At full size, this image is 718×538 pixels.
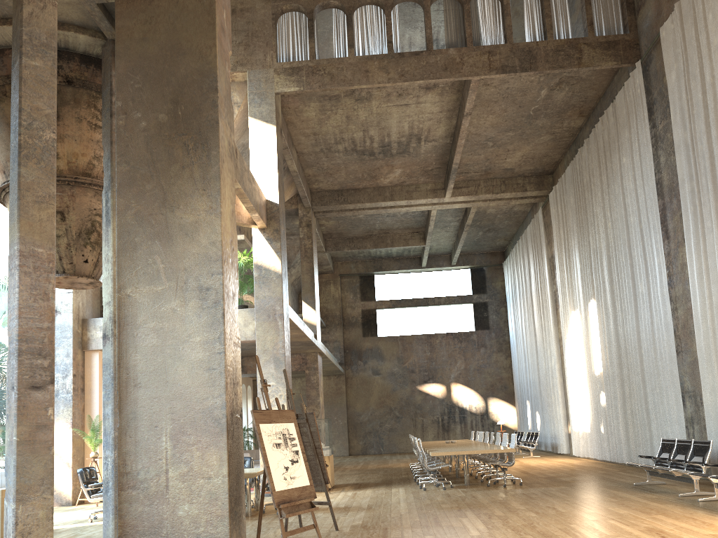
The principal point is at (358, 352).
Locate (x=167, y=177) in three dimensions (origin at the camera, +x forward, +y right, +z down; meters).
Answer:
(6.29, -1.96, -1.79)

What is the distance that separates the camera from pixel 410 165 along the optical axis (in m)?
19.3

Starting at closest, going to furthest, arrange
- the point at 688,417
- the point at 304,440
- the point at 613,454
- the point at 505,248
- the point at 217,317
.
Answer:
the point at 217,317 < the point at 304,440 < the point at 688,417 < the point at 613,454 < the point at 505,248

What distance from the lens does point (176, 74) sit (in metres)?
6.42

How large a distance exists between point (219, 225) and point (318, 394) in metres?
14.2

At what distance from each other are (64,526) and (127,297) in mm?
5426

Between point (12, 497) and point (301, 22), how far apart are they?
499 inches

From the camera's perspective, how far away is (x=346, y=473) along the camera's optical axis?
1809 cm

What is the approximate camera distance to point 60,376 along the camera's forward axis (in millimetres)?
13190

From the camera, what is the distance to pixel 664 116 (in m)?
12.4

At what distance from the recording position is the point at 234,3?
14.0 metres

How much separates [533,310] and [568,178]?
21.3ft

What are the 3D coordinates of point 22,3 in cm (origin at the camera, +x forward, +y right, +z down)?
(577, -316, -327)

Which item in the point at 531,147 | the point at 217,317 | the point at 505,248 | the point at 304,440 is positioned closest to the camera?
the point at 217,317

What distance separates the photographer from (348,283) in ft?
99.2

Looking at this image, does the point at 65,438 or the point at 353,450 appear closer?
the point at 65,438

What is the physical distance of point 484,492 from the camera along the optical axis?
11.4 metres

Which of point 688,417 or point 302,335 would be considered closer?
point 688,417

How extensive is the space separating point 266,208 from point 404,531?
816cm

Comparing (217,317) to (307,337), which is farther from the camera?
(307,337)

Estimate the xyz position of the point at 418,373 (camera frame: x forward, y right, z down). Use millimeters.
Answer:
(29535, 2840, 997)

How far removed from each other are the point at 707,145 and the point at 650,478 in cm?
588

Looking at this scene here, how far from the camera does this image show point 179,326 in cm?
610
